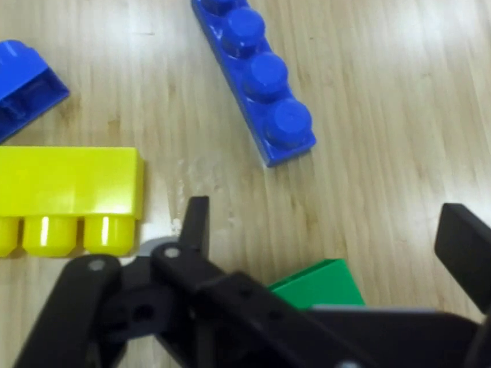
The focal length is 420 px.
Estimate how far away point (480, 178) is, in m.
0.279
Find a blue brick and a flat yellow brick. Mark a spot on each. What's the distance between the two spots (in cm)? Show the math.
Blue brick: at (253, 66), depth: about 24.1 cm
Flat yellow brick: at (46, 181), depth: about 22.6 cm
Difference across the image: about 12.8 cm
Depth difference = 24.1 - 22.6 = 1.5 cm
Total distance = sqrt(difference across the image^2 + depth difference^2) = sqrt(12.8^2 + 1.5^2) = 12.9 cm
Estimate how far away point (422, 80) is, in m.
0.292
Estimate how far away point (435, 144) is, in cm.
28.2
